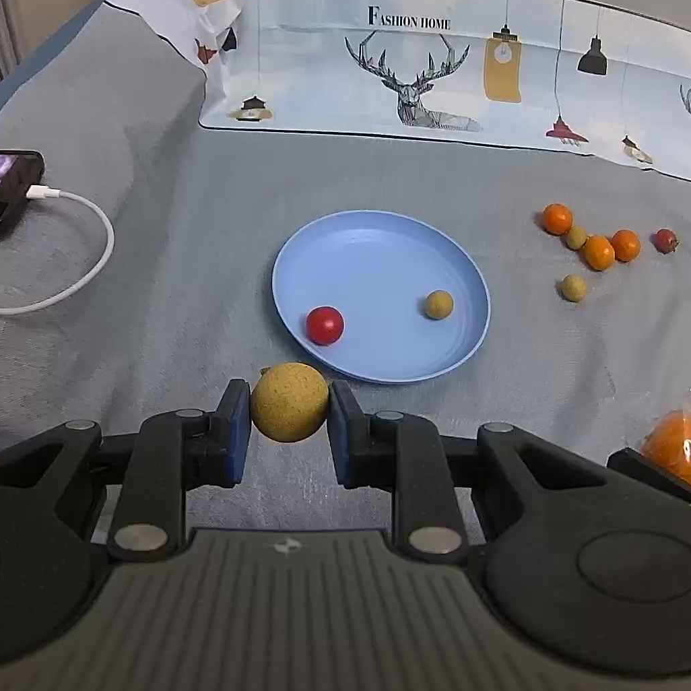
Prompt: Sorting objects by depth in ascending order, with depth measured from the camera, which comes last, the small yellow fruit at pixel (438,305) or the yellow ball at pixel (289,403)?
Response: the small yellow fruit

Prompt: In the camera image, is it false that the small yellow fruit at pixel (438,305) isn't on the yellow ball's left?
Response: no

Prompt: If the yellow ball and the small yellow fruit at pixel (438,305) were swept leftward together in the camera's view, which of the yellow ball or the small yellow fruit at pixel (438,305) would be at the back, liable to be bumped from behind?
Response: the small yellow fruit

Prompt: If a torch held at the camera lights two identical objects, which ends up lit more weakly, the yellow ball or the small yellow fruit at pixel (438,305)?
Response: the small yellow fruit

